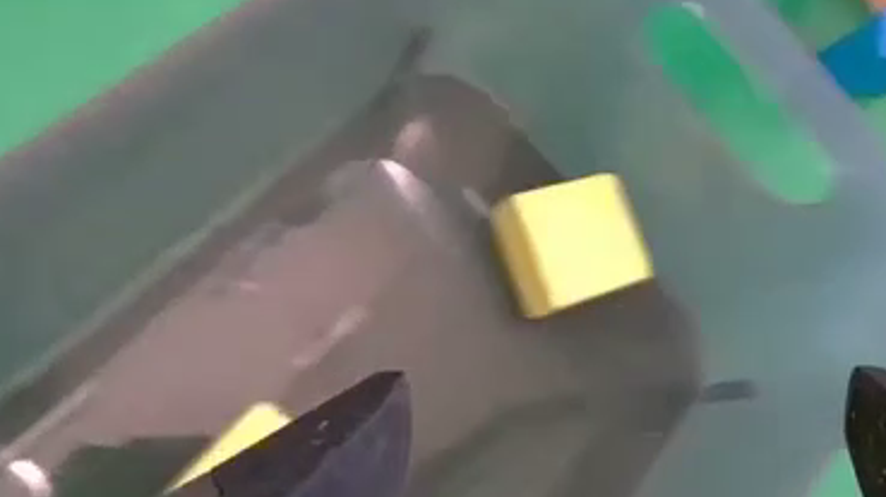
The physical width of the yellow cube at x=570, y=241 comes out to 0.04 m.
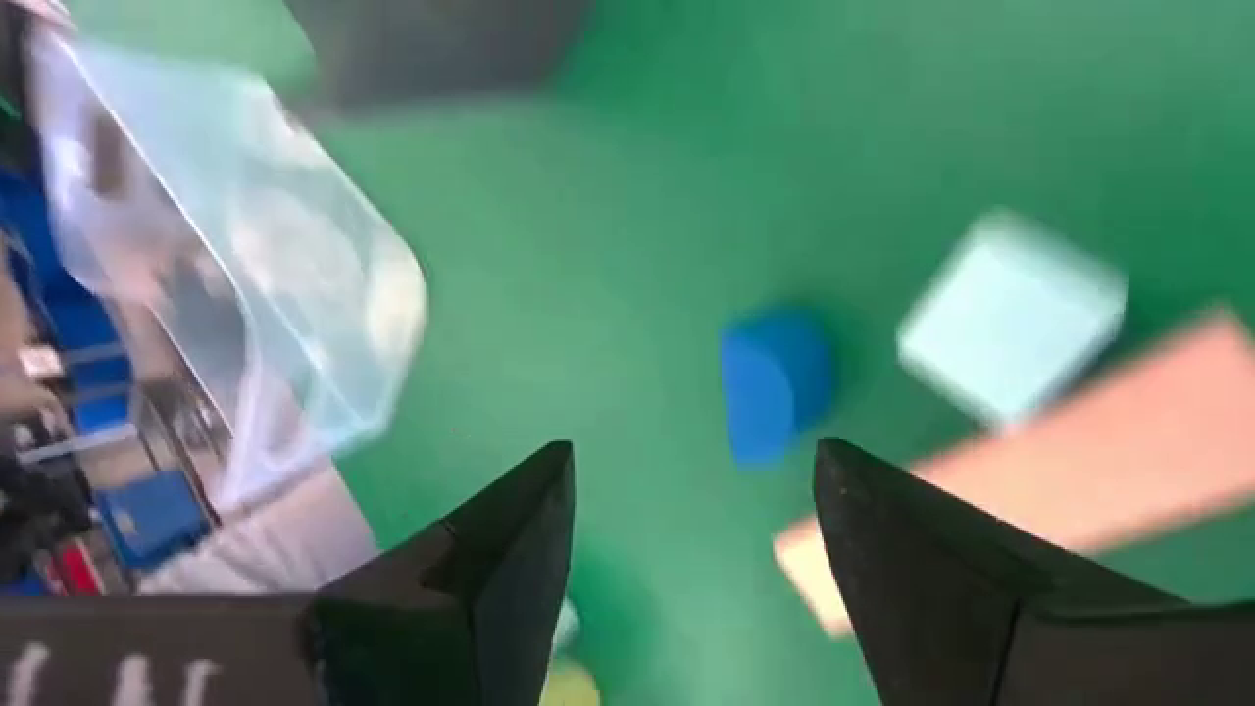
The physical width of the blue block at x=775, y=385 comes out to 0.03 m.
